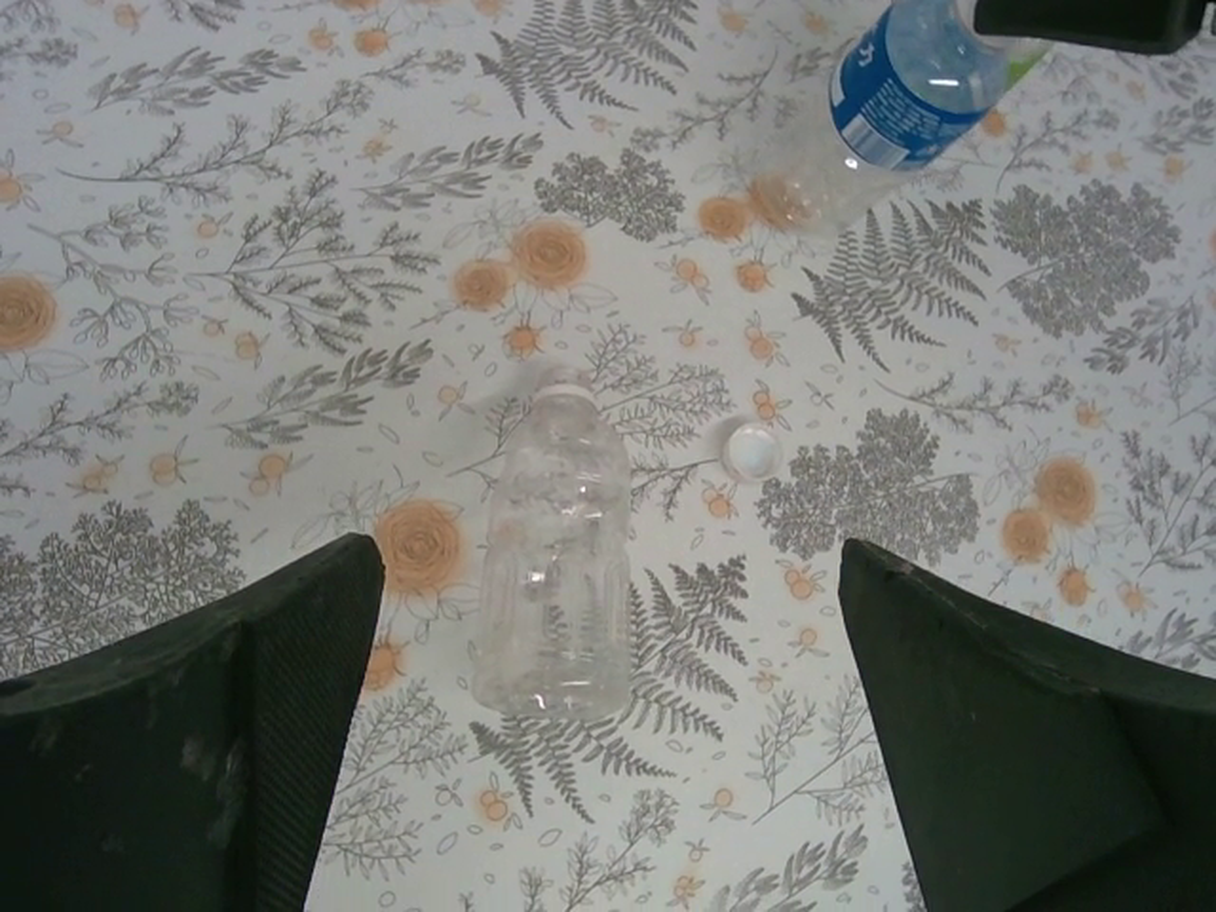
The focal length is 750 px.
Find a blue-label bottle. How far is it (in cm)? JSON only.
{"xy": [903, 86], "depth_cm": 31.8}
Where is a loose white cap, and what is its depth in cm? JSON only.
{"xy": [755, 451], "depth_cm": 39.2}
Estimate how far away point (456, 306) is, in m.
0.390
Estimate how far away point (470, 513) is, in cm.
36.4
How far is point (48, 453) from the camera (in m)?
0.336
